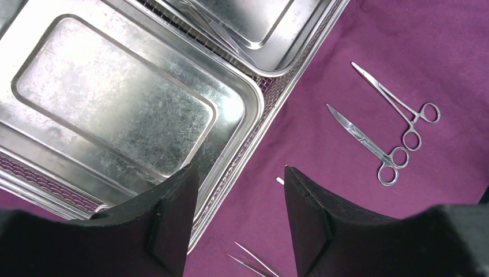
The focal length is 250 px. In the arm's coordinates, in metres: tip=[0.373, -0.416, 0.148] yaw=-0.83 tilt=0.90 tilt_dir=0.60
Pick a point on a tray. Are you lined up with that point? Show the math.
Tray: pixel (126, 106)
Where the gripper would land if lowered vertically: (226, 161)
Gap right in the image ≈ -0.095 m
Gap up in the image ≈ 0.052 m
Image right, in the arm's axes = (cos(yaw), sin(yaw)) = (cos(-0.83), sin(-0.83)) = (0.675, -0.738)
Image up, in the arm's axes = (-sin(yaw), cos(yaw)) = (0.738, 0.675)
Move = gap right · image right + gap up · image up = -0.095 · (0.675, -0.738) + 0.052 · (0.738, 0.675) = (-0.026, 0.105) m
Goal = tip + move = (0.373, -0.416) + (-0.026, 0.105) = (0.347, -0.311) m
Distance to move = √((-0.026)² + 0.105²) = 0.108 m
Lined up (within 0.02 m)? 0.108 ≥ 0.02, so no
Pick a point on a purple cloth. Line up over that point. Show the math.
Purple cloth: pixel (416, 41)
Where the gripper would land if lowered vertically: (226, 161)
Gap right in the image ≈ 0.243 m
Gap up in the image ≈ 0.144 m
Image right, in the arm's axes = (cos(yaw), sin(yaw)) = (cos(-0.83), sin(-0.83)) = (0.675, -0.738)
Image up, in the arm's axes = (-sin(yaw), cos(yaw)) = (0.738, 0.675)
Move = gap right · image right + gap up · image up = 0.243 · (0.675, -0.738) + 0.144 · (0.738, 0.675) = (0.270, -0.082) m
Goal = tip + move = (0.373, -0.416) + (0.270, -0.082) = (0.643, -0.498) m
Distance to move = √(0.270² + (-0.082)²) = 0.282 m
Lined up before the move (within 0.02 m)? 0.282 ≥ 0.02, so no
